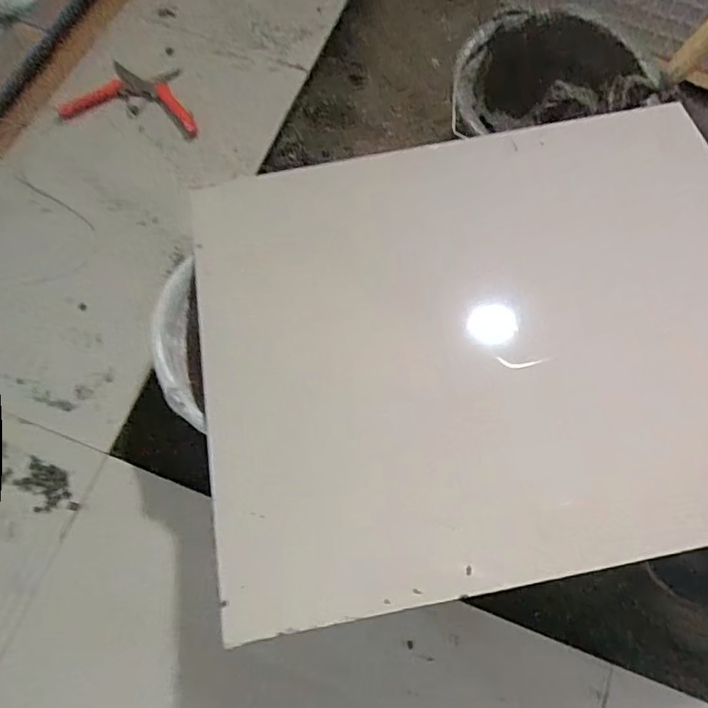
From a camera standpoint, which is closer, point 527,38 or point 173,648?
point 173,648

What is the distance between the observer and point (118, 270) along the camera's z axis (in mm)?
704

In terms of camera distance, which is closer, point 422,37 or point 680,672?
point 680,672

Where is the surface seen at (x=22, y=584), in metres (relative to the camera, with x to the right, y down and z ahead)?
(-0.345, 0.240, 0.585)

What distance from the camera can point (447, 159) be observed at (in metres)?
0.658

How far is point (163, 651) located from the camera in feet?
1.915

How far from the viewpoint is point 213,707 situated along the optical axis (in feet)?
1.864

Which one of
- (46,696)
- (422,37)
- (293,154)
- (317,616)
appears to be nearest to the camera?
(317,616)

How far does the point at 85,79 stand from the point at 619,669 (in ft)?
3.156

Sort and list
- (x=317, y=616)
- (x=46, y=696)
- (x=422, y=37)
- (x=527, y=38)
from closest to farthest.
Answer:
(x=317, y=616)
(x=46, y=696)
(x=527, y=38)
(x=422, y=37)

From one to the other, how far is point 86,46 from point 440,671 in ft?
2.869

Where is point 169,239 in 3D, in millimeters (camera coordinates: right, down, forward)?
(-236, -146, 720)

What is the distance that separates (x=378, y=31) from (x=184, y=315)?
22.30 inches

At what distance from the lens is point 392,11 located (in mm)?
897

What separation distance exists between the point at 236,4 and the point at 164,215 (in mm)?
332

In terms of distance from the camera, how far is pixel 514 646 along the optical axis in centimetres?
59.1

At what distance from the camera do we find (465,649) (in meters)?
0.591

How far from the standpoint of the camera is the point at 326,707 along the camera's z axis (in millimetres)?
572

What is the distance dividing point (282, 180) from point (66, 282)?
298 millimetres

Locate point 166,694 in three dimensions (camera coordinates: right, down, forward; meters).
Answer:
(-0.190, 0.344, 0.569)

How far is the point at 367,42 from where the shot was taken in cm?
85.6

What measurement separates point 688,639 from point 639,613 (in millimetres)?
57

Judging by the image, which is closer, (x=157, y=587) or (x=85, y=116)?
(x=157, y=587)
